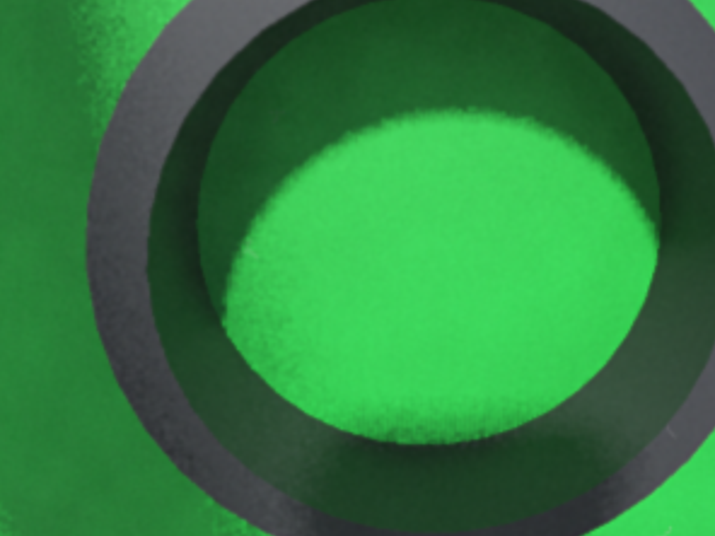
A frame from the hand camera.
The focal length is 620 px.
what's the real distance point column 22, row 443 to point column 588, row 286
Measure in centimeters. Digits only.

11.3

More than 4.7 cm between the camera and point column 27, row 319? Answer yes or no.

Yes.

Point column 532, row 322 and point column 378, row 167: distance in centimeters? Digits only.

3.6

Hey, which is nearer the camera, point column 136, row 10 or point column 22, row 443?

point column 136, row 10

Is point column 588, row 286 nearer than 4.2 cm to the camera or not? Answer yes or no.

No.

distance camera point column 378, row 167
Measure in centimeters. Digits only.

9.3

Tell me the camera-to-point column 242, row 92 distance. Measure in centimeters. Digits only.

9.0

